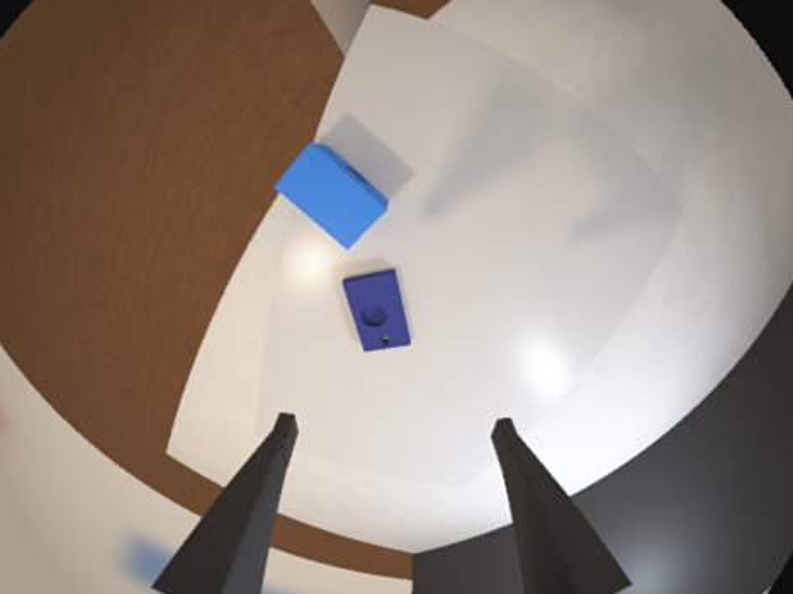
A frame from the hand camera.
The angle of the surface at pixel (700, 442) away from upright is 0°.
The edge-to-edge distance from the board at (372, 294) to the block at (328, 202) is 1.6 inches.
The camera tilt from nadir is 27°.
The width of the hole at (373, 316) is 1.0 inches.
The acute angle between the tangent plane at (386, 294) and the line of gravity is 90°.
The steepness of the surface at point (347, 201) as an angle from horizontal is 0°.
